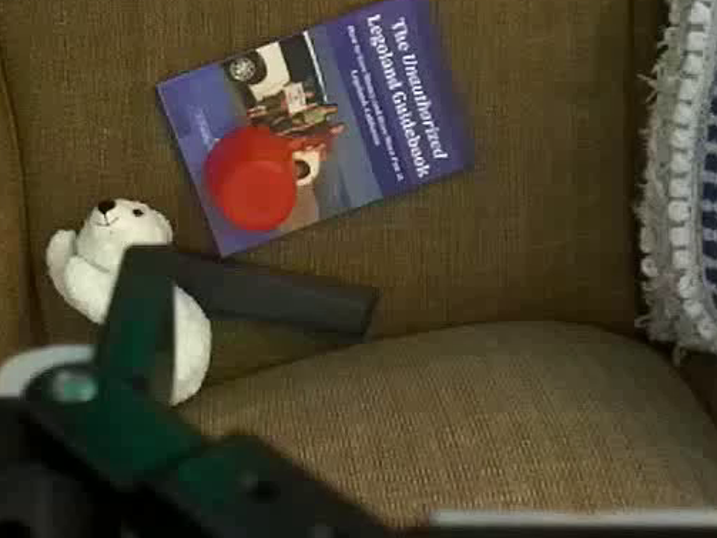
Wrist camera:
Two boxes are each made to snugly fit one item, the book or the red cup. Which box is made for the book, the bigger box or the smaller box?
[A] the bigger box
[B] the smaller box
[A]

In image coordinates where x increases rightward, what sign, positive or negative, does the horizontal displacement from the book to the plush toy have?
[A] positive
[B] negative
[B]

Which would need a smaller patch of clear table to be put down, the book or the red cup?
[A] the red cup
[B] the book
[A]

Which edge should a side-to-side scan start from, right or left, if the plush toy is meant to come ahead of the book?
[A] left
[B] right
[A]

